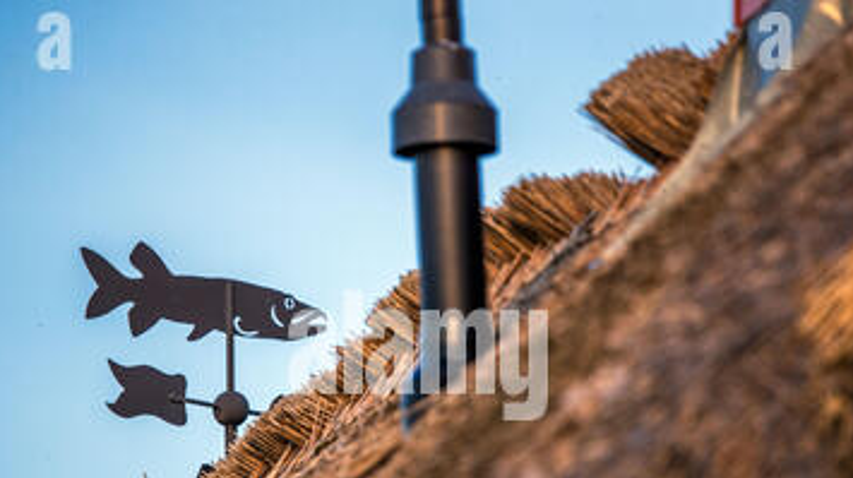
**Question:** I need to know: is the large fish silhouette at 195,301 over 200 centimeters from the camera? Reply YES or NO.
**Answer:** YES.

**Question:** Is it more than 50 centimeters from the camera to pixel 659,419? Reply YES or NO.
**Answer:** YES.

**Question:** Work out how far the fish tail fin at 106,284 is from the camera's viewpoint. Give it in centimetres.
**Answer:** Approximately 377 centimeters.

**Question:** I'm wondering how far the fish tail fin at 106,284 is from the large fish silhouette at 195,301. Give it in centimetres.
**Answer:** Approximately 26 centimeters.

**Question:** Next, the distance between pixel 659,419 and pixel 734,342. Give it in centimetres.
**Answer:** Approximately 9 centimeters.

**Question:** Estimate how far from the lens pixel 587,464 is. Give it in centimetres.
**Answer:** Approximately 127 centimeters.

**Question:** If I drew a straight line from pixel 669,428 to pixel 587,464, how long would it be? Give it in centimetres.
**Answer:** Approximately 7 centimeters.

**Question:** What distance separates pixel 669,428 from the camera? Give it in centimetres.
**Answer:** Approximately 126 centimeters.

